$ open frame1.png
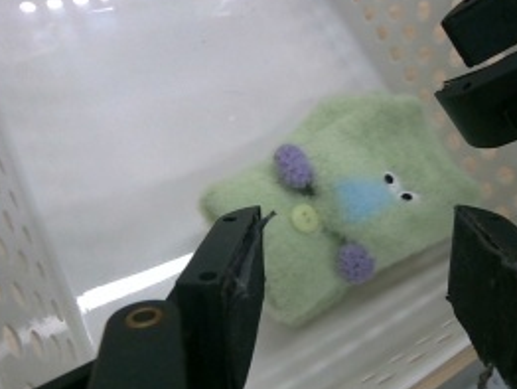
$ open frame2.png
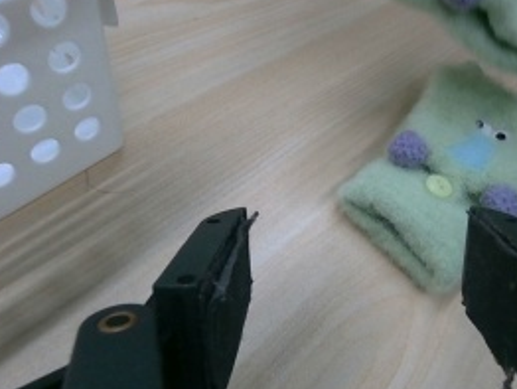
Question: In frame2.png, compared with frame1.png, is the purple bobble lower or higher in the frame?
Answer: Higher.

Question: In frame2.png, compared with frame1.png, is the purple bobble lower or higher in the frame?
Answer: Higher.

